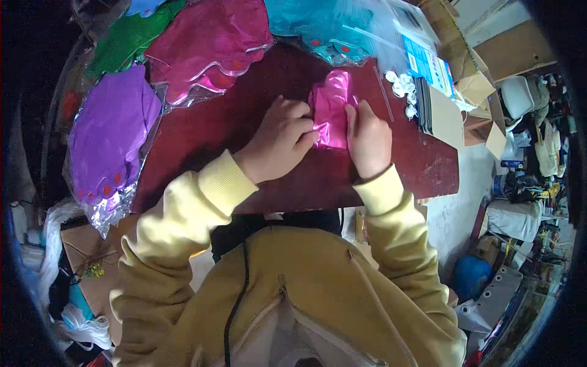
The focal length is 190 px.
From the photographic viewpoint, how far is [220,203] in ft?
0.655

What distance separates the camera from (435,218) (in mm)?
1055

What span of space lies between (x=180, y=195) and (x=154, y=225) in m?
0.048

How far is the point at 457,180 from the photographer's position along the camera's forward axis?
350 mm

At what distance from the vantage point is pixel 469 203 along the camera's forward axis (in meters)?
1.134

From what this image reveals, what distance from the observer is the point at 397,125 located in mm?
311

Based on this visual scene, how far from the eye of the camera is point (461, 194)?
1.102m

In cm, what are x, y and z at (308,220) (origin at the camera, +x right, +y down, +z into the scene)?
(2.3, 6.8, 31.9)

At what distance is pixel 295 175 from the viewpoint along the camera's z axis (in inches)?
11.94

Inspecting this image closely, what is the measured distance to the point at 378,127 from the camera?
22.8cm

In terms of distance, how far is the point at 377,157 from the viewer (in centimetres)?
23.5

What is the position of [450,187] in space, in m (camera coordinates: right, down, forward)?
(0.380, 0.015, 0.341)

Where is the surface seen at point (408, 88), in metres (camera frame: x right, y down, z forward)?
(0.232, -0.191, 0.297)
